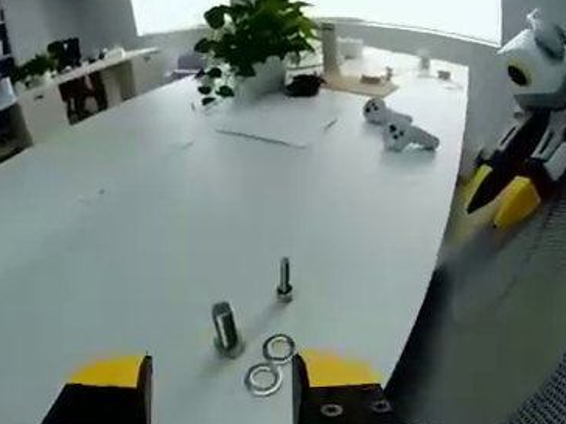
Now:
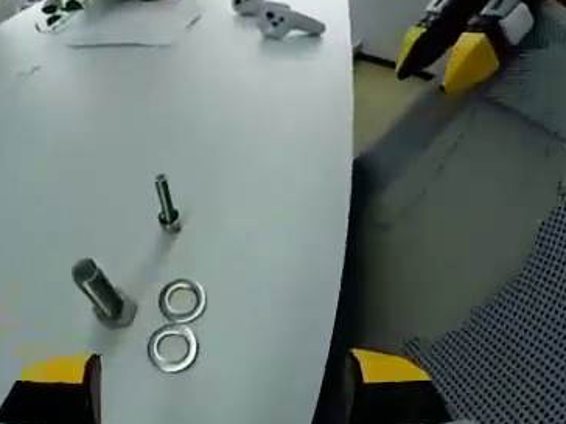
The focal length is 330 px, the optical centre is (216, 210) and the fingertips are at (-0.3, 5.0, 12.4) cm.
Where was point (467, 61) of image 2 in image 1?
[515, 201]
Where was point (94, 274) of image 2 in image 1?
[226, 312]
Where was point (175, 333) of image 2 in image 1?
[268, 369]
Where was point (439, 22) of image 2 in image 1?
[502, 161]
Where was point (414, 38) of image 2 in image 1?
[483, 176]
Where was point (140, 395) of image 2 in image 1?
[231, 408]
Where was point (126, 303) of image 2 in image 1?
[240, 341]
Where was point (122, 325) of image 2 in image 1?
[232, 356]
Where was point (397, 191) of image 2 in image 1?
[462, 299]
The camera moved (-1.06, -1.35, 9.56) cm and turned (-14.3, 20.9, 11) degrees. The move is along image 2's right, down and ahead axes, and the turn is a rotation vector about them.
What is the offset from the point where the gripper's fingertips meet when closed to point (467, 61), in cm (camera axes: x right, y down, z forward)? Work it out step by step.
Match in image 1: (515, 201)
Lens distortion: too large to triangulate
Depth ≈ 14.3 cm
Right of the camera ≈ 15.4 cm
Down from the camera ≈ -9.2 cm
From the fingertips = (right, down, depth) - fingertips = (15.4, -9.2, 14.3) - (-0.3, 5.0, 12.4) = (15.7, -14.2, 1.9) cm
Between the fingers? no
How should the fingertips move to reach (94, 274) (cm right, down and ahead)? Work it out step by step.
Match in image 1: (226, 312)
Lens distortion: small
Without the rotation = (226, 312) rotated by (14.3, -20.9, -11) degrees = (116, 237)
Disparity in y = 237 - 274 = -37 px
Pixels from centre = 237 - 210 = 27 px
Depth = (focal length × move down - pixels from centre × move ahead) / disparity = (330 × (-1.35) - 27 × 9.56) / (-37) = (-445.5 - 258.12) / (-37) = -703.62 / (-37) = 19.0 cm
Right of the camera ≈ -7.5 cm
Down from the camera ≈ 3.9 cm
From the fingertips = (right, down, depth) - fingertips = (-7.5, 3.9, 19.0) - (-0.3, 5.0, 12.4) = (-7.2, -1.1, 6.6) cm
Between the fingers? no
